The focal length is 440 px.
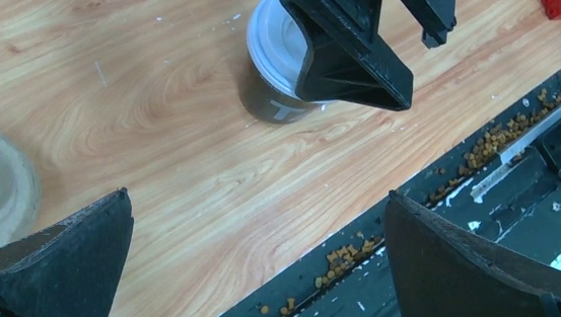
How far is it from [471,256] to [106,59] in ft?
1.077

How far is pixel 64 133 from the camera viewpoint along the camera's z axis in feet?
1.064

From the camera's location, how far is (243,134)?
0.374 meters

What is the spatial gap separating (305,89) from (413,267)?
0.546 feet

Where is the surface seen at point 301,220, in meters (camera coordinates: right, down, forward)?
(0.018, 0.052, 0.375)

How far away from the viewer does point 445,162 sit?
18.03 inches

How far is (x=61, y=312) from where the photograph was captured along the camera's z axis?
0.307ft

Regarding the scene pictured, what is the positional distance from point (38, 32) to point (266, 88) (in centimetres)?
18.7

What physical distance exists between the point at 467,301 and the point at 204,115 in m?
0.300

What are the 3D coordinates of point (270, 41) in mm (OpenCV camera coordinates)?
(-7, -77, 284)

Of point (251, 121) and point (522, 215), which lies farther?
point (522, 215)

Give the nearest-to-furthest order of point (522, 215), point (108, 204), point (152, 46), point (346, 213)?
point (108, 204), point (152, 46), point (346, 213), point (522, 215)

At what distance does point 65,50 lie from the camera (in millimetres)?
338

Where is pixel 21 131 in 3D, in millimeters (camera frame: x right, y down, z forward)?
(-192, -20, 315)

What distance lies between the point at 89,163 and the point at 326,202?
0.197m

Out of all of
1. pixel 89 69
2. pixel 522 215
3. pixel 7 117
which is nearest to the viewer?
pixel 7 117

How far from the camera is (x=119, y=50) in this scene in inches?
13.88

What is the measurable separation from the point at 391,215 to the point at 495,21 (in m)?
0.460

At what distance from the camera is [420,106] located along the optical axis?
445 mm

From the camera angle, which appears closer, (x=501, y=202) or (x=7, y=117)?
(x=7, y=117)

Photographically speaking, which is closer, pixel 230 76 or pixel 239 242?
pixel 239 242

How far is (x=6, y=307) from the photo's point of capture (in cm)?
7.3

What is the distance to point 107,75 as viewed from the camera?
34.5cm
